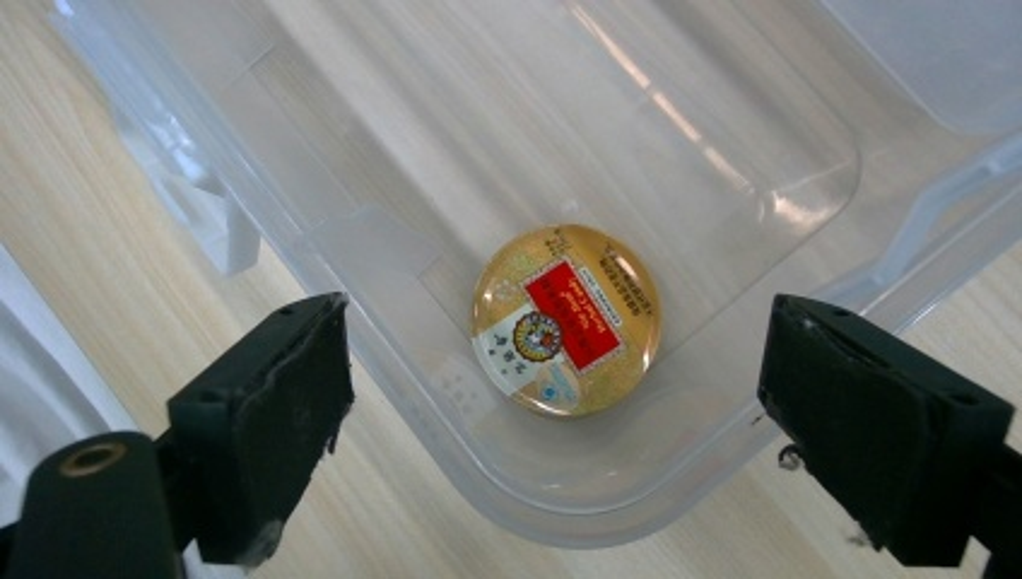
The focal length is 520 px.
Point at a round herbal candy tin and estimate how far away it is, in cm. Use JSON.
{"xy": [565, 314], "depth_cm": 18.5}
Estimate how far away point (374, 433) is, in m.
0.22
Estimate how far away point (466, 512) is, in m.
0.21
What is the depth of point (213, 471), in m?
0.07
